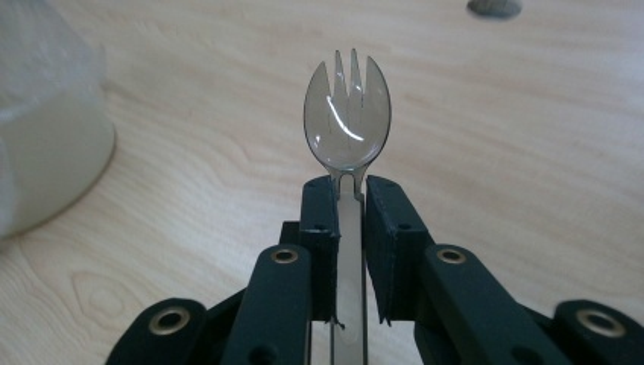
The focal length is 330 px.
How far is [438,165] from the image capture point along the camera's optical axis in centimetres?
21.4

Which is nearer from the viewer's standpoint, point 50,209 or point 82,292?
point 82,292

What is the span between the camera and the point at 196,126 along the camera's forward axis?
262mm

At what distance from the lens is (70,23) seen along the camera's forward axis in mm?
397

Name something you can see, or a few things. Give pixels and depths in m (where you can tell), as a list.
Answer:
- tub (46,137): 0.188 m
- spork (347,120): 0.097 m
- grommet (492,6)

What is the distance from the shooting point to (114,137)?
0.262 metres

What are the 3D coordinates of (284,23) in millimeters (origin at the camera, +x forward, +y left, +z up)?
(339, 38, 163)

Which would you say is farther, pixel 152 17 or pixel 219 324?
pixel 152 17

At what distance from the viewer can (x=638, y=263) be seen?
165mm

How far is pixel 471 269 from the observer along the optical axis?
64 millimetres

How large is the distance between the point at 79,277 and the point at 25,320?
0.105 feet

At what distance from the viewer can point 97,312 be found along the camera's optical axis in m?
0.183

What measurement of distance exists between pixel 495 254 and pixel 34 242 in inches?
11.24

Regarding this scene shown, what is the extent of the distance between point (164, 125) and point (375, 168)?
0.572 feet

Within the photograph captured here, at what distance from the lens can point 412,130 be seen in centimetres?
23.4

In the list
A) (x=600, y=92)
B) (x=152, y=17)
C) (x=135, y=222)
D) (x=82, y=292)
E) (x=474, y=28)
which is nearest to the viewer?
(x=82, y=292)

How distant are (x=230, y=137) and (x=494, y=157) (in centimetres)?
18.6

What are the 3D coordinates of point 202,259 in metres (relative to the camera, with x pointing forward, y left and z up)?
(0.194, 0.070, -0.046)
